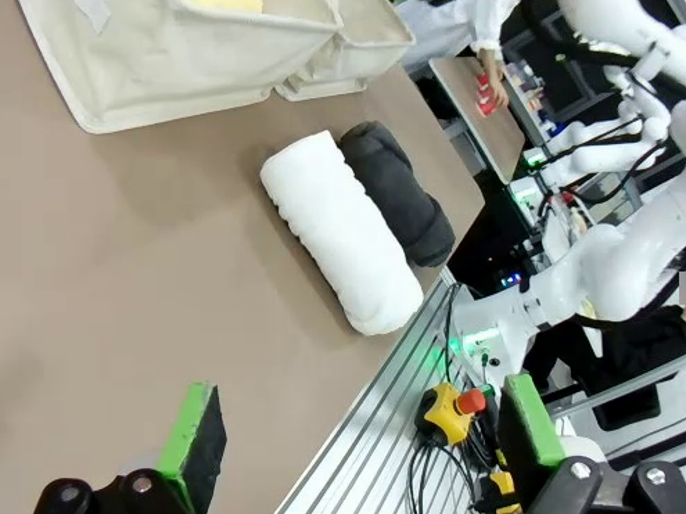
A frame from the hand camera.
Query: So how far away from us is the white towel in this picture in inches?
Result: 19.0
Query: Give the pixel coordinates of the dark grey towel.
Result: (397, 190)
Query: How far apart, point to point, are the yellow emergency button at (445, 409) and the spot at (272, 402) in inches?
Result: 18.0
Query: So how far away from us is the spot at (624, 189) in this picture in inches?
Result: 106.8
